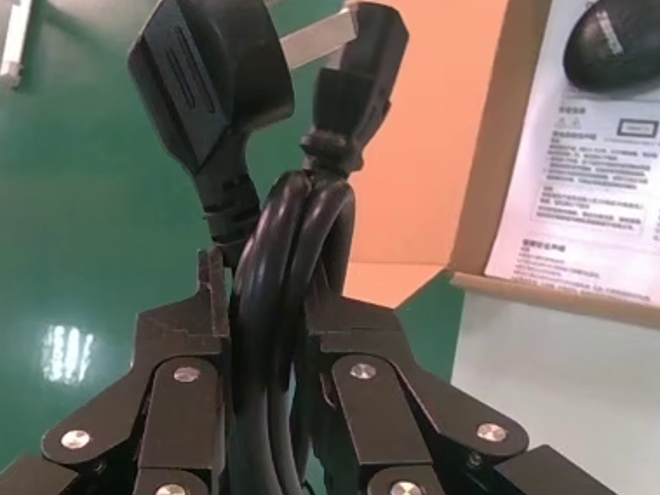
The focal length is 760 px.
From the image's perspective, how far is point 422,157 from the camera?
1.721ft

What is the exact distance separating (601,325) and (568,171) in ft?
0.32

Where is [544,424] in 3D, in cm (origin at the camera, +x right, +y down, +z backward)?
(12.8, 10.8, -48.4)

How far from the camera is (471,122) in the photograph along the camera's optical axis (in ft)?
1.64

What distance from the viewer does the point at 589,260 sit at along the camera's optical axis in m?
0.49

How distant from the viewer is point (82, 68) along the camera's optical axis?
1.82 meters

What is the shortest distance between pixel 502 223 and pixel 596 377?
11.1 centimetres

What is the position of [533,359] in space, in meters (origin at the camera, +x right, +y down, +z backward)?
(0.124, 0.070, -0.495)

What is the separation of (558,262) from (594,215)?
3.5cm

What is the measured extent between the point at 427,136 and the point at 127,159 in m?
1.30

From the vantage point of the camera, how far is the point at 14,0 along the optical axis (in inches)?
77.08

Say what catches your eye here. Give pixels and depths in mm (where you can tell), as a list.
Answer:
- coiled power cord (209, 79)
- black mouse (655, 18): 465 mm
- open brown box (500, 37): 498 mm

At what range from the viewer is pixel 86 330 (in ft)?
5.43

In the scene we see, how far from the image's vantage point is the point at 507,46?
0.50 metres

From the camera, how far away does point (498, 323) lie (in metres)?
0.51
